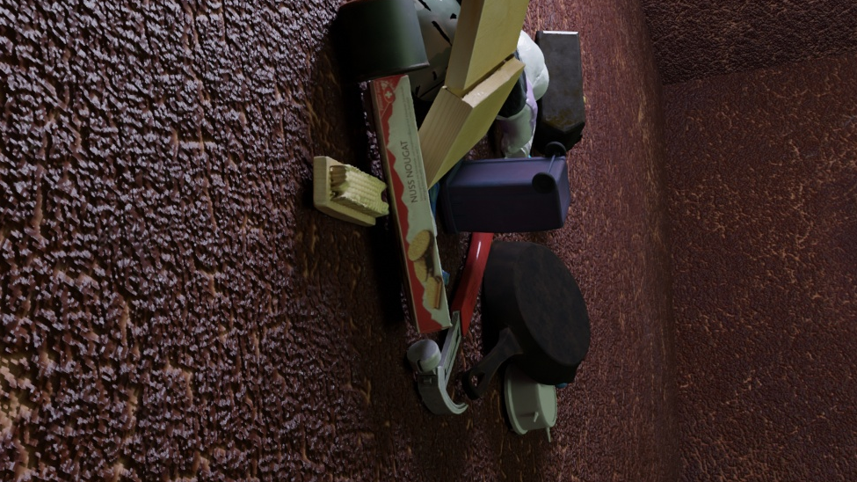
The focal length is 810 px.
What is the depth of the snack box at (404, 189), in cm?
87.2
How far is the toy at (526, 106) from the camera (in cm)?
131.1
